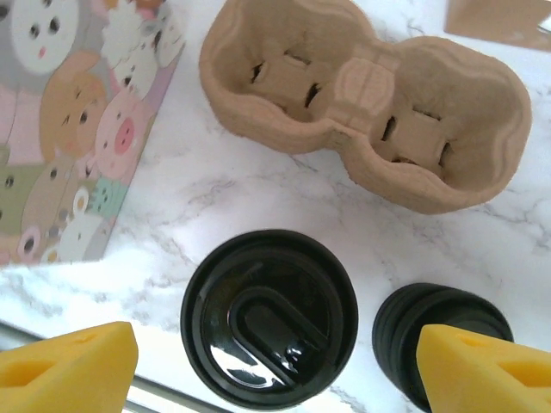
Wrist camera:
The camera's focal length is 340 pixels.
Question: Out of pixel (295, 77) and the takeout coffee at (268, 318), which is closer in?
A: pixel (295, 77) B: the takeout coffee at (268, 318)
Answer: B

Question: Out of pixel (53, 379) and pixel (399, 203), which is closer in?
A: pixel (53, 379) B: pixel (399, 203)
Answer: A

Question: Out of pixel (430, 33) and pixel (103, 396), which is closer in?
A: pixel (103, 396) B: pixel (430, 33)
Answer: A

Question: Out of pixel (404, 220) and pixel (368, 173), which is closer in?
A: pixel (404, 220) B: pixel (368, 173)
Answer: B

Question: Pixel (103, 396) and pixel (404, 220): distance?
A: 259mm B: 510mm C: 1004mm
Answer: A

Question: What distance is there between pixel (53, 379) and the takeout coffee at (268, 318)?
A: 57mm B: 103mm
Answer: B

